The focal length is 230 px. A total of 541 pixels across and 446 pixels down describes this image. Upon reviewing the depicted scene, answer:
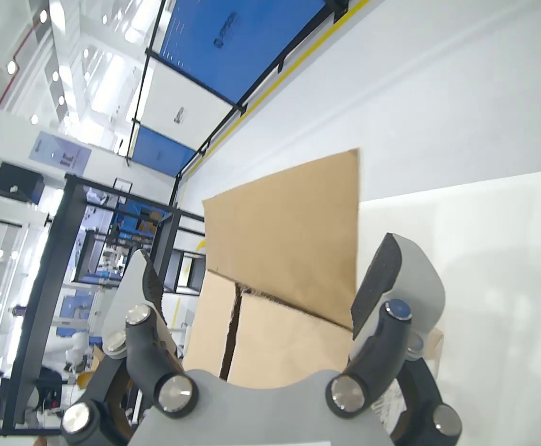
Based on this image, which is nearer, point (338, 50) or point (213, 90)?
point (338, 50)

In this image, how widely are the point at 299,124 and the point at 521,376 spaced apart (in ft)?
5.981

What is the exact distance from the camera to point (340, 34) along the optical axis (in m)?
1.668

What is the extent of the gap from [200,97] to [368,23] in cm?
204.4

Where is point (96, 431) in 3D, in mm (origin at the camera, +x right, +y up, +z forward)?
(-49, -58, 60)

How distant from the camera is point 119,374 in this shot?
0.074 metres

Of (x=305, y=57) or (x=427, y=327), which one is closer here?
(x=427, y=327)

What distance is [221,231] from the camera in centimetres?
33.6

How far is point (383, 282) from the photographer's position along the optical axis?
82 mm

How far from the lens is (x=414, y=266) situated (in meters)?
0.079

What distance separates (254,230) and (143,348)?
191 mm

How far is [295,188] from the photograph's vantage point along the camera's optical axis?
20.1 centimetres

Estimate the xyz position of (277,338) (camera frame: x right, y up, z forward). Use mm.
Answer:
(6, -107, 208)

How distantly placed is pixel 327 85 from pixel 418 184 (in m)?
1.096

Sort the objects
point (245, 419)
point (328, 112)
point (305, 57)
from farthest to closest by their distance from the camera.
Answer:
point (305, 57) > point (328, 112) > point (245, 419)

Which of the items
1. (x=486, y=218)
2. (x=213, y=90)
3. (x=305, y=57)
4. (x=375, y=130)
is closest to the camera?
(x=486, y=218)

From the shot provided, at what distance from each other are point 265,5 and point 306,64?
1.756ft

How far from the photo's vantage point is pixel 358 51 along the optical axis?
1.452 metres

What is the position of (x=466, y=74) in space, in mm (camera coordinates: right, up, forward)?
(785, 597, 869)

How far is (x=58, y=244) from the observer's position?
0.703m

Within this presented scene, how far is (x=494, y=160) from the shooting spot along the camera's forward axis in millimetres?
729

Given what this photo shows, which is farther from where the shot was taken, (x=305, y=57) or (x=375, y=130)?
(x=305, y=57)

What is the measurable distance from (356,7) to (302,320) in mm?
2223
